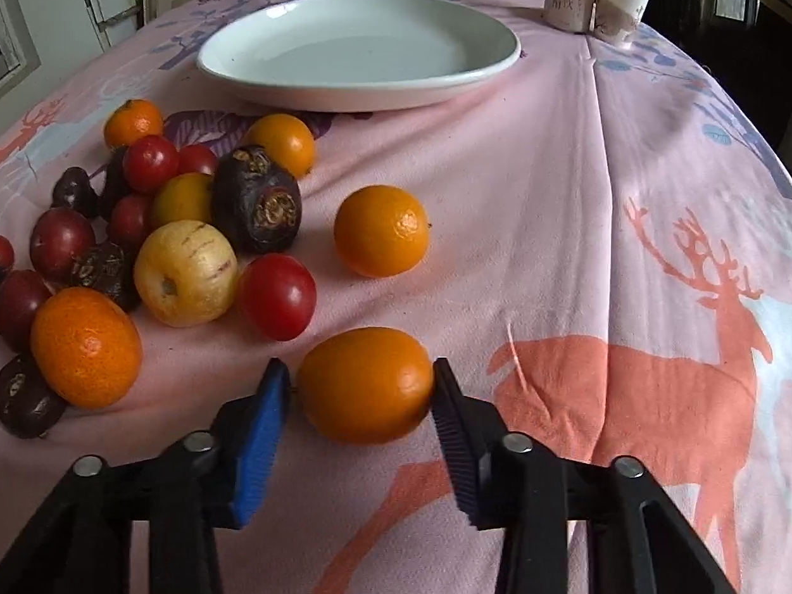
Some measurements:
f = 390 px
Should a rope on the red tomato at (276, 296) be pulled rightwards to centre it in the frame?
yes

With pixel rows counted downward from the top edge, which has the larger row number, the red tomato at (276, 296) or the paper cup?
the red tomato

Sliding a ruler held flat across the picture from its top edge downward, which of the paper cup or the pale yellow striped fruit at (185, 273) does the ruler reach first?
the paper cup

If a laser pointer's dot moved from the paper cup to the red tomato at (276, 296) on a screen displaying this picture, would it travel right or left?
left

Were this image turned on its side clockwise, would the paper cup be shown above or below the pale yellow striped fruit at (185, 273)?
below

